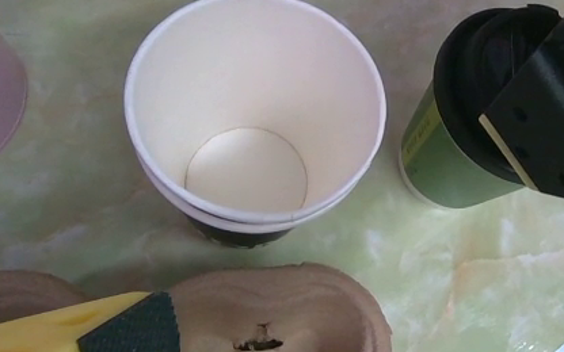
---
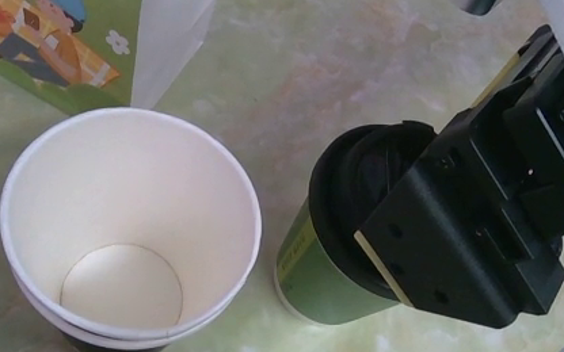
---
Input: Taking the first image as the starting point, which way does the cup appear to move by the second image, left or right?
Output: left
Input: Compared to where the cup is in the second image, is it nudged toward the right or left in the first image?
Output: right
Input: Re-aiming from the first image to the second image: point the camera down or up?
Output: up
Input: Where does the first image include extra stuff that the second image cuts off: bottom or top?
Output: bottom
